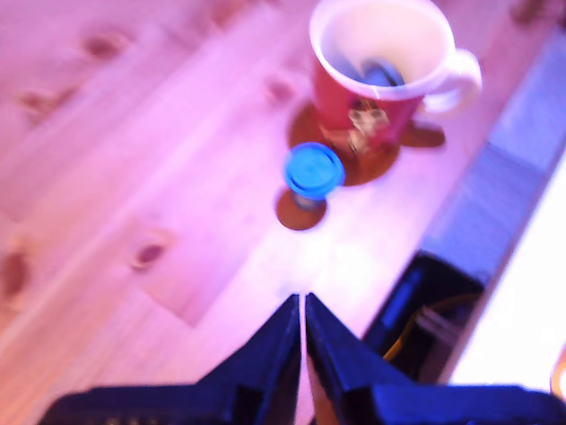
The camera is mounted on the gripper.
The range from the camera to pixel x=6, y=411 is 23.5cm.
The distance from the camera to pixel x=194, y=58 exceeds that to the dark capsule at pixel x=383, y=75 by 4.6cm.
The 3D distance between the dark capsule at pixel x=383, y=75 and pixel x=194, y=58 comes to 15.0cm.
